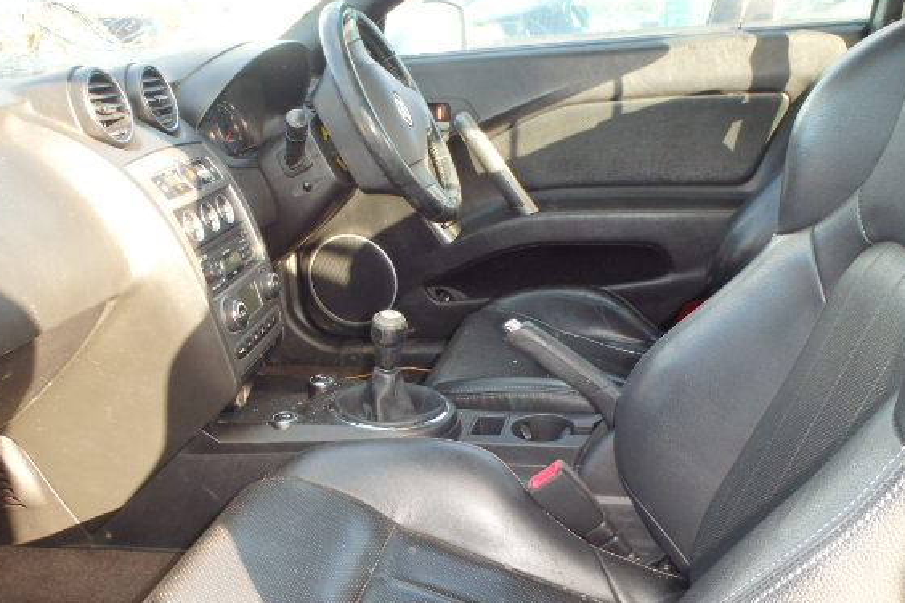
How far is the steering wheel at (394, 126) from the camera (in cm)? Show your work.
Edge pixels: (327, 4), (441, 224)
Real span ≈ 39.4 cm
Apparent span = sqrt((441 - 327)^2 + (224 - 4)^2) = 248 px
Focal length ≈ 830 px
Distance from the camera = focal length * real span / apparent span = 830 * 39.4 / 248 = 131.9 cm
